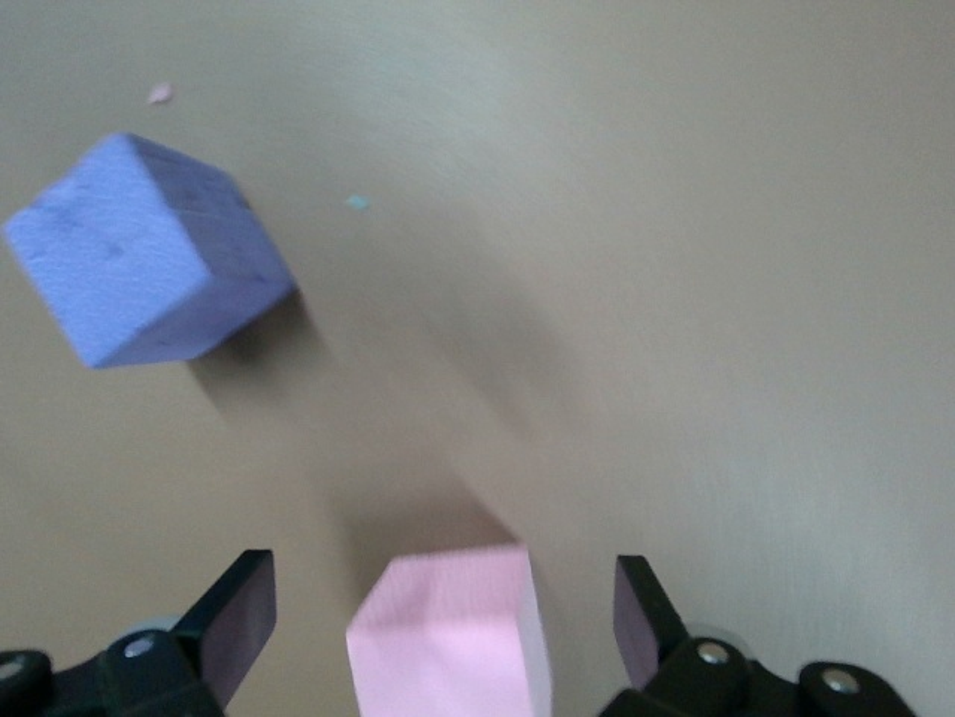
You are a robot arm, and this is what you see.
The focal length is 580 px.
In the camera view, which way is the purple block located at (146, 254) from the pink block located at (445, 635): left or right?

left

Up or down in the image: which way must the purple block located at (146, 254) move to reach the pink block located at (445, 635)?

down

